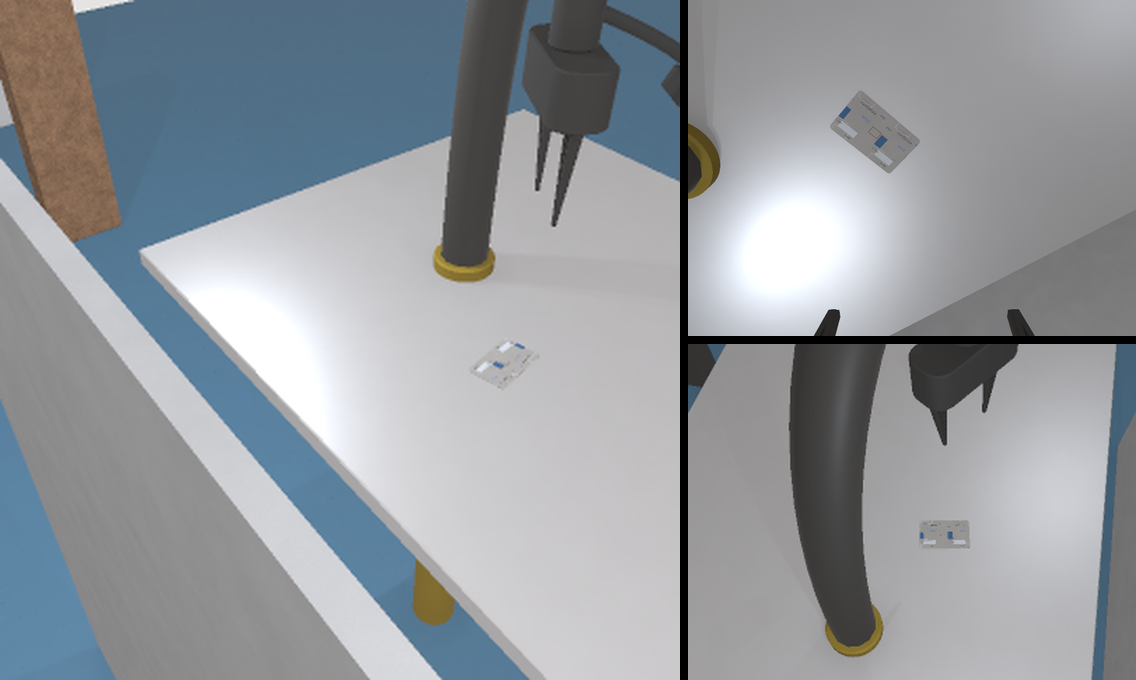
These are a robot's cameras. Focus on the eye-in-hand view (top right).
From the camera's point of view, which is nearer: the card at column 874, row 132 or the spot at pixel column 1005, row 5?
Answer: the spot at pixel column 1005, row 5
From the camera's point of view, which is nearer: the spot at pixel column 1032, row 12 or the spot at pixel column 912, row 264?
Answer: the spot at pixel column 1032, row 12
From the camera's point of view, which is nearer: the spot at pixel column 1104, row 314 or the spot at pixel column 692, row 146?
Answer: the spot at pixel column 692, row 146
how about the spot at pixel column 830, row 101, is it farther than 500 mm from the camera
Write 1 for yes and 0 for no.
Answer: 0
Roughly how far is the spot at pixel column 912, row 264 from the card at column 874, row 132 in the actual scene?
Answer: approximately 190 mm
